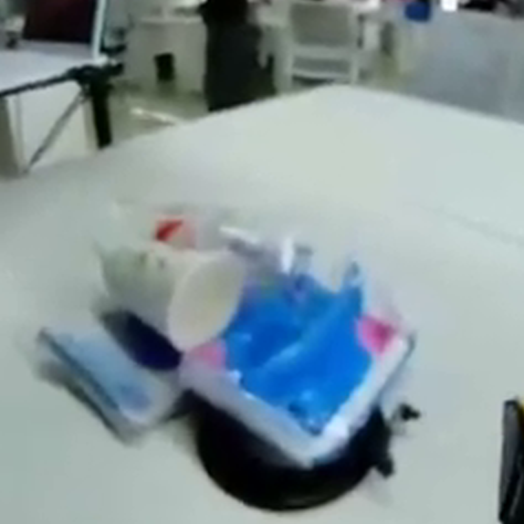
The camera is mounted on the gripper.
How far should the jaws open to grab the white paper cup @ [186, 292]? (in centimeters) 5.7 centimeters.
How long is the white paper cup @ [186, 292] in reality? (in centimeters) 9.6 centimeters.
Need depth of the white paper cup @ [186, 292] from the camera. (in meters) 0.289 meters.
